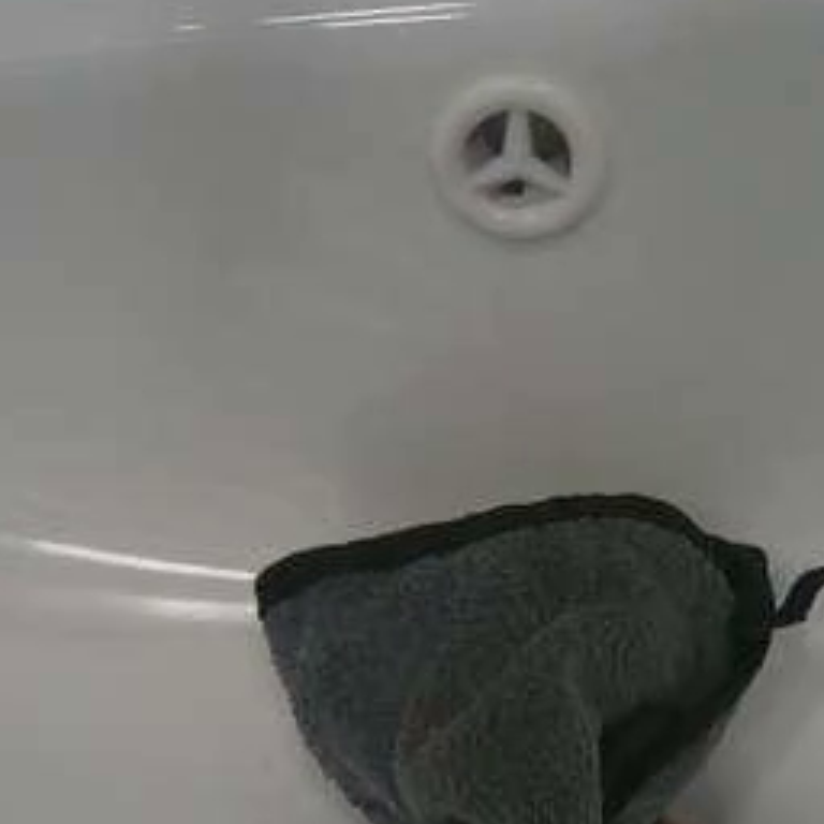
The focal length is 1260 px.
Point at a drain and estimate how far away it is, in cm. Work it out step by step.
Pixel: (519, 168)
Edges: (432, 159), (603, 159)
Apparent size = 603 - 432 = 171 px
Actual size ≈ 2.8 cm
Distance from the camera = focal length * actual size / apparent size = 1260 * 2.8 / 171 = 20.6 cm
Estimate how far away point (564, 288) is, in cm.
21.8
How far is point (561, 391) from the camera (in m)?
0.23
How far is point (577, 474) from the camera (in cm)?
24.2
